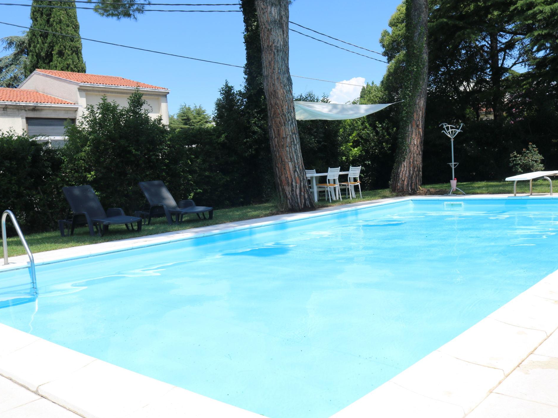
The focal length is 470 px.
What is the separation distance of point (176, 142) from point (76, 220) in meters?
3.40

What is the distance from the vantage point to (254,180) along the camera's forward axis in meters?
13.3

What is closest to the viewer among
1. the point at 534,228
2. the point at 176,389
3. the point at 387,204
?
the point at 176,389

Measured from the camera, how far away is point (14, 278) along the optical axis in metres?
5.51

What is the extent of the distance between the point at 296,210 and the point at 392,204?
8.66 feet

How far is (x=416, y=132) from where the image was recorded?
1297 cm

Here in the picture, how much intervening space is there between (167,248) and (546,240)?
5.54 meters

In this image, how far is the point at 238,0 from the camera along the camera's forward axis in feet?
43.8

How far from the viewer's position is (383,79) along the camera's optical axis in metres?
21.3

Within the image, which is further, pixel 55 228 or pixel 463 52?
pixel 463 52

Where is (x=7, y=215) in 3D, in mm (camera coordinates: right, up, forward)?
(-5151, -132, 8890)

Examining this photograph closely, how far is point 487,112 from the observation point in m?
18.2

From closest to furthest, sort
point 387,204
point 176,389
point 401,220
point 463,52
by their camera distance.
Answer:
1. point 176,389
2. point 401,220
3. point 387,204
4. point 463,52

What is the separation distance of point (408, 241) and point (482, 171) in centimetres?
1038

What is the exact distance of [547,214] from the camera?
358 inches

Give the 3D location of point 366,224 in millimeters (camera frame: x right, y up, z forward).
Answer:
(1762, -305, 9351)

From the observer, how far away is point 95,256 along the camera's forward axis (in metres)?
6.30

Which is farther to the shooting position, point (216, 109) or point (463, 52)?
point (463, 52)

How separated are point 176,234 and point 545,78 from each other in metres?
13.7

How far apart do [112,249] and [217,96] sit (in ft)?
24.3

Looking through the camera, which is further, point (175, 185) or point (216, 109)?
point (216, 109)

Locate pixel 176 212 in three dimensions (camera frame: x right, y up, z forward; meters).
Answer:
(-1.99, -0.07, 9.06)

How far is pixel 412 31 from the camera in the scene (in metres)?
12.7
